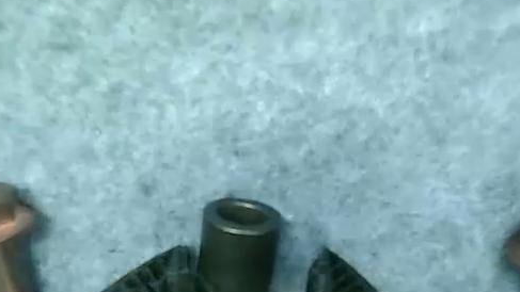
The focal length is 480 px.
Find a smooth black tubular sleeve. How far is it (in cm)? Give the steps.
Pixel: (239, 240)
Endpoints: (198, 275), (270, 282)
Apparent size = sqrt((270 - 198)**2 + (282 - 275)**2) = 72 px
Physical size ~ 1.7 cm
Depth = focal length * physical size / apparent size = 480 * 1.7 / 72 = 11.3 cm
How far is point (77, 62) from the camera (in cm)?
10.7
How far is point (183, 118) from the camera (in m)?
0.110
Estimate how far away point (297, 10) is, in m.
0.100
